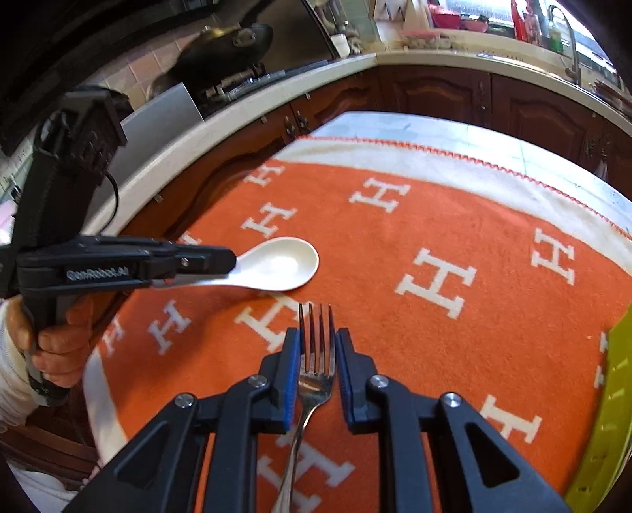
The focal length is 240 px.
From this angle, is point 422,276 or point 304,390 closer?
point 304,390

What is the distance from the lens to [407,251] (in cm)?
17.1

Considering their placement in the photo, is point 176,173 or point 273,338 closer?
point 273,338

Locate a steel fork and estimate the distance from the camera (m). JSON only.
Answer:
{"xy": [314, 379], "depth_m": 0.131}

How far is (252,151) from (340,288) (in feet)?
1.172

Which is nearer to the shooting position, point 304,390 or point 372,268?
point 304,390

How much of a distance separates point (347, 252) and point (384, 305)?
0.054m

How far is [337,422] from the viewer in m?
0.116

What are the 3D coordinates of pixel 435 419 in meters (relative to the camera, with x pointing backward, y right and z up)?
(-0.063, 0.040, -0.050)

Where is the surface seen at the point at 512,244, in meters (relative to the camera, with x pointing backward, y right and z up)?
(-0.144, 0.155, 0.022)

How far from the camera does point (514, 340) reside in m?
0.108

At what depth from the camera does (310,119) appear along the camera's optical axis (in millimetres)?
466

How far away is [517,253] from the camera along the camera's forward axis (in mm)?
139

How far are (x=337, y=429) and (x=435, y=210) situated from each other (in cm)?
18.3

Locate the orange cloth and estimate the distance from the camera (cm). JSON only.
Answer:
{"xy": [435, 221], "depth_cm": 18.0}

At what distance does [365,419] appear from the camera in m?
0.066

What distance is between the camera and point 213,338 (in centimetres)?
17.4

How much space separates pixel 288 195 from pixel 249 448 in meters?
0.250

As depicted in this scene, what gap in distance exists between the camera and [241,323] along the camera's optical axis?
0.574ft

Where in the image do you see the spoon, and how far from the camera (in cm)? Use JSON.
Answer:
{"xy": [281, 263], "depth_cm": 18.2}
